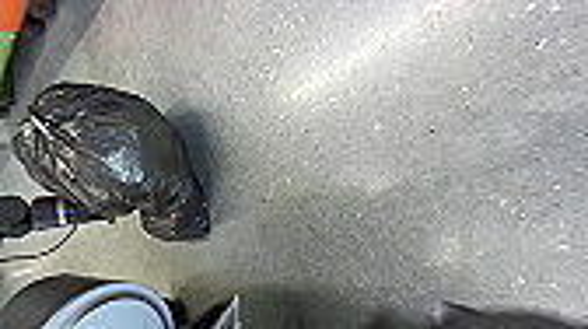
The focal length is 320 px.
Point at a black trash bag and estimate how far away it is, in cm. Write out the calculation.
Location: (99, 145)
Opposite edges: (98, 210), (150, 107)
Apparent size = √((150 − 98)² + (210 − 107)²) = 115 px
Real size ≈ 17.7 cm
Distance = focal length × real size ÷ apparent size = 320 × 17.7 ÷ 115 = 49.3 cm
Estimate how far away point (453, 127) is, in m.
0.344
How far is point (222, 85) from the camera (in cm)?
55.4
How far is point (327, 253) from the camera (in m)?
0.459
